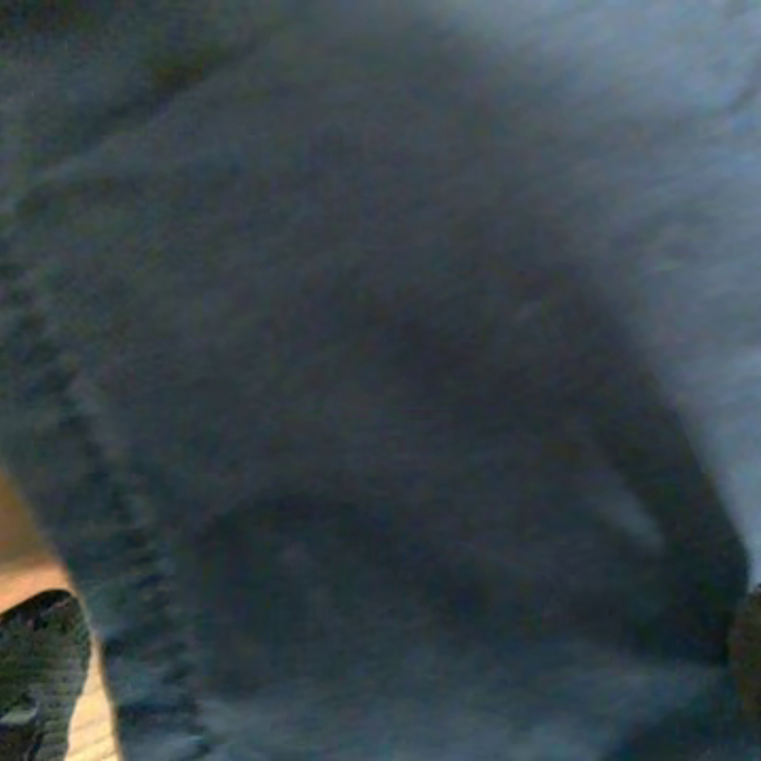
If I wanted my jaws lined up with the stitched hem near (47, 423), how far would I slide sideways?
0.05 meters to the left, more or less.

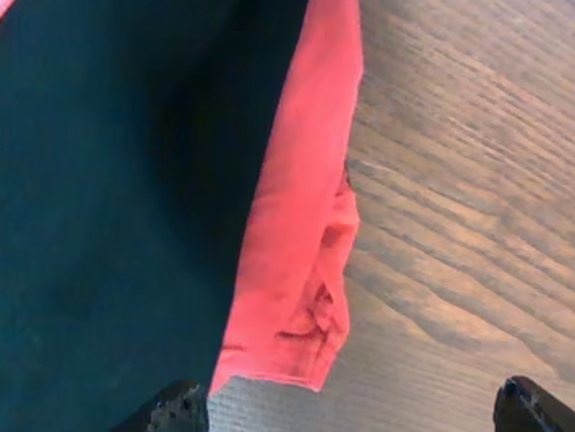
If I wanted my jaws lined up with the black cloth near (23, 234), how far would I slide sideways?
0.11 meters to the left, more or less.

